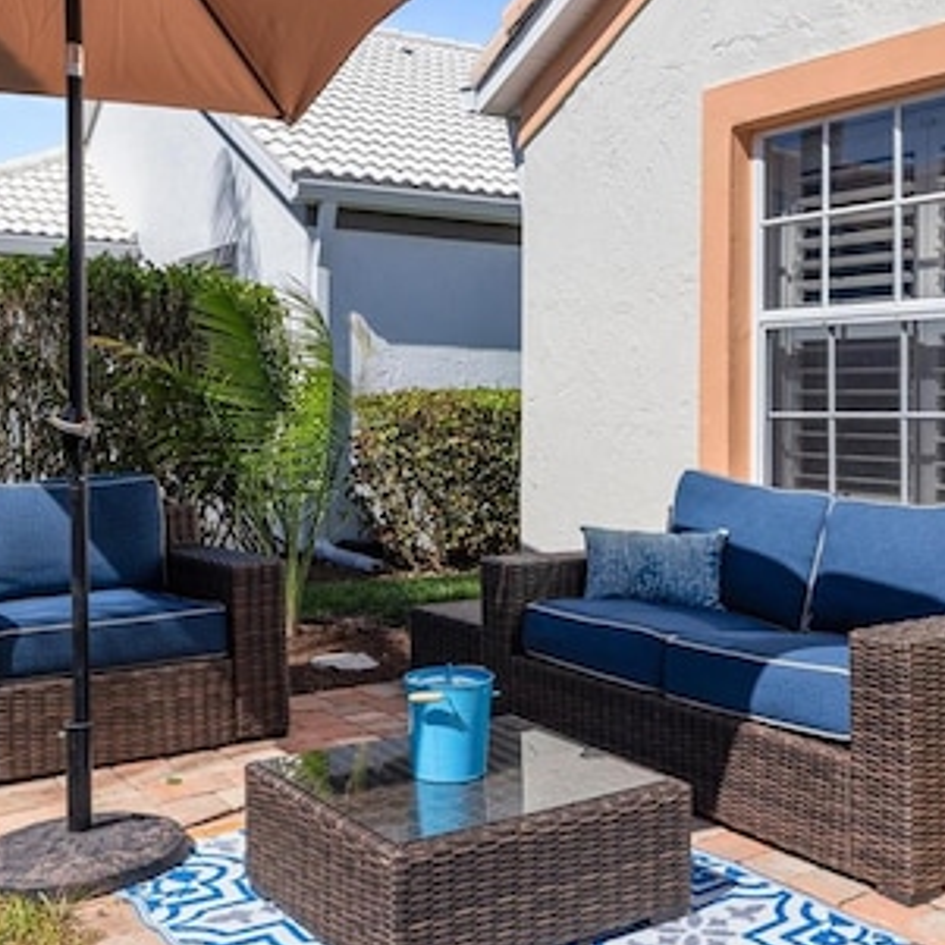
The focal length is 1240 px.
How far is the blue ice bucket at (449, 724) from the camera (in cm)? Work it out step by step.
Endpoints: (449, 664), (449, 784)
Real span ≈ 34.1 cm
Span in pixels = 784 − 664 = 120 px
Depth = focal length × real span / span in pixels = 1240 × 34.1 / 120 = 352.4 cm
